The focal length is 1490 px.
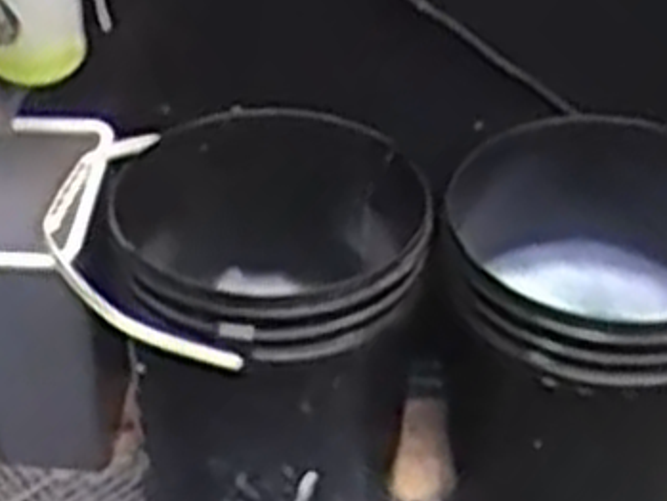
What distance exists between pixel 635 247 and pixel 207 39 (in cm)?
47.1

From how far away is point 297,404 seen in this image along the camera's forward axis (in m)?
1.35

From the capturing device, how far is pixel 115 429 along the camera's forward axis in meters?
1.61

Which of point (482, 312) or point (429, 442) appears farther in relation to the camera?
point (429, 442)

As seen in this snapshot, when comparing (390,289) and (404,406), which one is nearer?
(390,289)

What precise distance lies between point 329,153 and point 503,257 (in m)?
0.23

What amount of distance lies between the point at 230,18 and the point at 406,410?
1.568 ft

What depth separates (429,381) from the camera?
62.72 inches

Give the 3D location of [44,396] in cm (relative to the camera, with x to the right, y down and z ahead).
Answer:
(-31.6, 16.0, 161.3)

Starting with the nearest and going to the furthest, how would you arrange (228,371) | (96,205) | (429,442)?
(228,371), (96,205), (429,442)

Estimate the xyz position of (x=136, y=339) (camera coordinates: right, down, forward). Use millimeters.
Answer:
(-172, 78, 1293)

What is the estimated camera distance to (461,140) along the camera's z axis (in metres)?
1.45

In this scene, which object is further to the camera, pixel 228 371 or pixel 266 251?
pixel 266 251

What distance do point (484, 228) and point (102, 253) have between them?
0.43 metres

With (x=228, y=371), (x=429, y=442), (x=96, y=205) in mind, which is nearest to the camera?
(x=228, y=371)

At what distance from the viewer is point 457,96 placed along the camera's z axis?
142.7 centimetres

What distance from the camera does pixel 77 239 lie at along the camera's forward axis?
134.3 cm

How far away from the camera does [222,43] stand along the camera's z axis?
1400 mm

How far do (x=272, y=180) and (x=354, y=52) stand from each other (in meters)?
0.17

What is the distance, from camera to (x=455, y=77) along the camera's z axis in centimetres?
141.4

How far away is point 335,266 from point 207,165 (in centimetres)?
16.8

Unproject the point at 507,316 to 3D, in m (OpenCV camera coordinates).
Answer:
(0.150, 0.057, 1.298)

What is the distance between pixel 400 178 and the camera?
4.763 feet
